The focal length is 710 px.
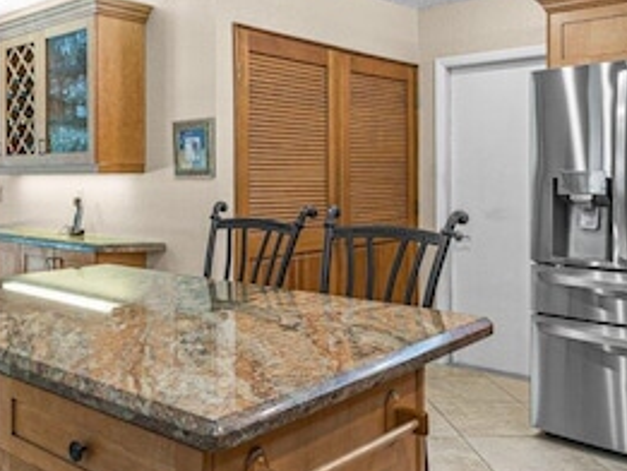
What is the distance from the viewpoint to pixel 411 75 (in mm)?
4858

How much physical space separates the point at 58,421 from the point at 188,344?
281mm

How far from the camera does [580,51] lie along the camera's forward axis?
3.51 meters

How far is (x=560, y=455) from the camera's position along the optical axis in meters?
3.41

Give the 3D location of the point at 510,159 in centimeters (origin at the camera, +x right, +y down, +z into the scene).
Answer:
(121, -49, 458)

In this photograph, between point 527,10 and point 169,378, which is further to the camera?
point 527,10

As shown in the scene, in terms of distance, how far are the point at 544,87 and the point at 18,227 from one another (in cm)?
351

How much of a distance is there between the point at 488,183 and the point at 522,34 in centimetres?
95

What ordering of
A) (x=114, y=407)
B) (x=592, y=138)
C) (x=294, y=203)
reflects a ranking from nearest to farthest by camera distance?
(x=114, y=407) → (x=592, y=138) → (x=294, y=203)

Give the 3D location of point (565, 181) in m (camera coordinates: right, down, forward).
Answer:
(1.12, -0.26, 3.34)

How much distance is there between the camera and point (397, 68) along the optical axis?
475 cm

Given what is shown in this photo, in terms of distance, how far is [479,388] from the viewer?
4.42m

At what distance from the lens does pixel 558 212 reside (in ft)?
11.2

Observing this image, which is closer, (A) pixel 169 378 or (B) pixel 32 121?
(A) pixel 169 378

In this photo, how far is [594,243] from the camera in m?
3.33

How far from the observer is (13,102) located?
431 centimetres

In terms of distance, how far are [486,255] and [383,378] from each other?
359cm

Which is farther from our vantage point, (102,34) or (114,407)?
(102,34)

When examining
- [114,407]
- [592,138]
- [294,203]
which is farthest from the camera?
[294,203]

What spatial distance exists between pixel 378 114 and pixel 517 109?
2.80 feet

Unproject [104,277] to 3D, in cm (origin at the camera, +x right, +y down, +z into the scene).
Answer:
(-68, 13, 224)

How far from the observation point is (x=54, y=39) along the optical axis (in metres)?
3.94

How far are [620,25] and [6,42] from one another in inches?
139
